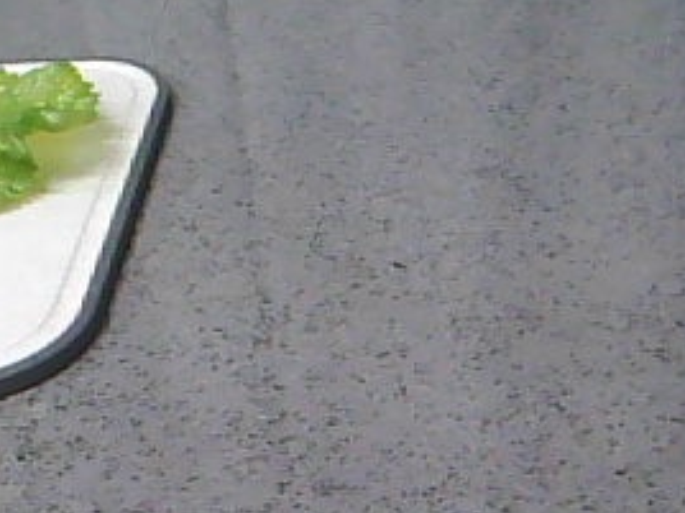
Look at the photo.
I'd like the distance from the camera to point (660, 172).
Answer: Roughly 50.1 centimetres.
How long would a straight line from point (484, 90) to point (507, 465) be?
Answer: Roughly 24.3 centimetres.
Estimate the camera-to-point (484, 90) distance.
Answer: Roughly 57.0 centimetres.
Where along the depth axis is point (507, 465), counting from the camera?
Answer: Roughly 36.9 centimetres.
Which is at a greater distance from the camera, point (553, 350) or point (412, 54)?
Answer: Point (412, 54).
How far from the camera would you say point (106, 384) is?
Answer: Roughly 41.1 centimetres.
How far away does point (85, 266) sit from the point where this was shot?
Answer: Roughly 45.6 centimetres.
